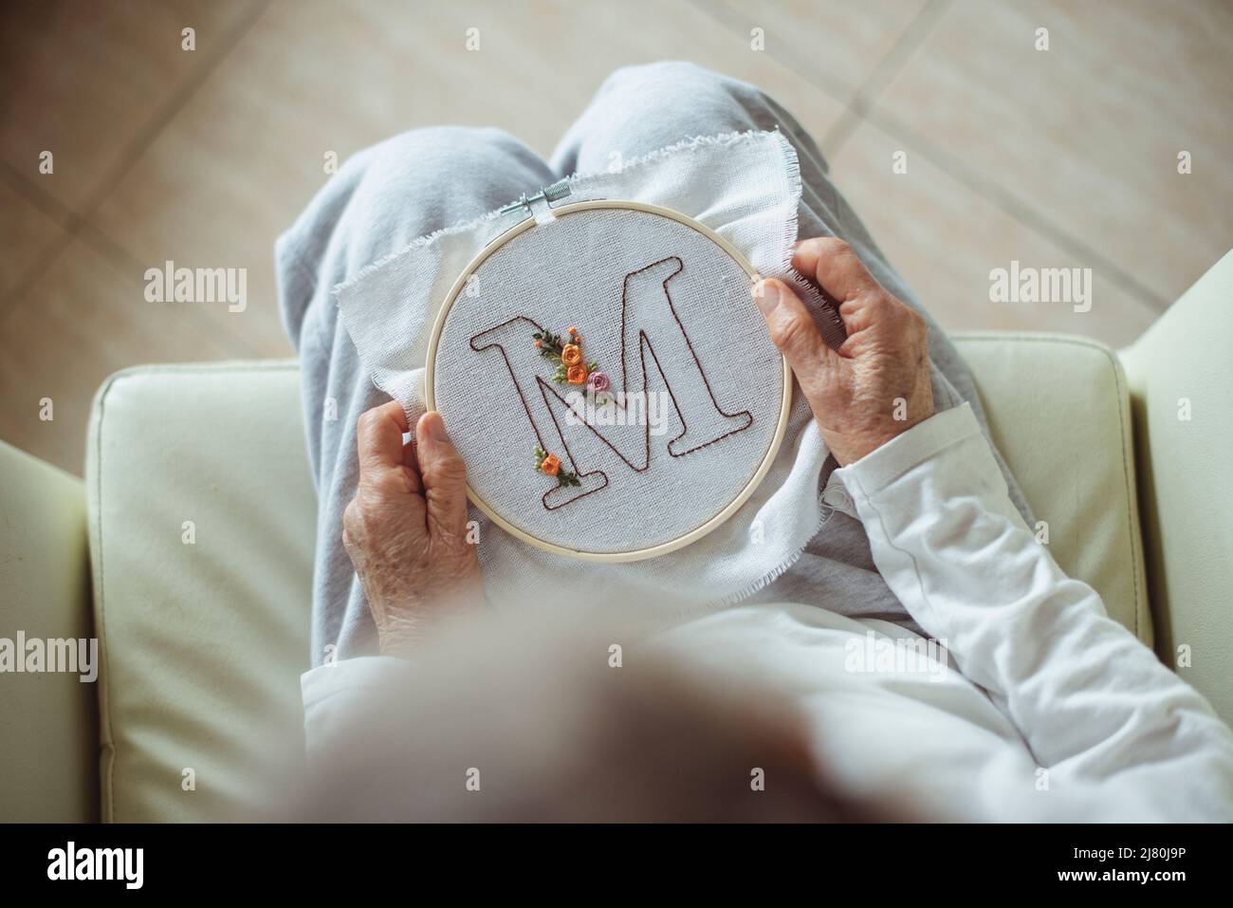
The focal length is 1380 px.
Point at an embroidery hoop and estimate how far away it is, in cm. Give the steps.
Position in the image: (695, 529)
Endpoints: (533, 216), (683, 546)
Span in the image = √((683 − 533)² + (546 − 216)²) = 362 px
Real span ≈ 19.1 cm
Distance = focal length × real span / span in the image = 1380 × 19.1 / 362 = 72.8 cm
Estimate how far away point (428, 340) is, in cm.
73.5
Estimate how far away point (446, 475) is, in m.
0.719
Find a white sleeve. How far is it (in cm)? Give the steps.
Position in the image: (345, 698)
Endpoints: (304, 736), (393, 657)
Span in the image = √((393 − 304)² + (736 − 657)²) = 119 px
Real span ≈ 5.9 cm
Distance = focal length × real span / span in the image = 1380 × 5.9 / 119 = 68.4 cm
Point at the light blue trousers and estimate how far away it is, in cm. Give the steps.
Position in the image: (480, 186)
Endpoints: (288, 323), (880, 261)
Span in the image = √((880 − 288)² + (323 − 261)²) = 595 px
Real span ≈ 34.1 cm
Distance = focal length × real span / span in the image = 1380 × 34.1 / 595 = 79.1 cm
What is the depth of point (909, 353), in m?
0.710
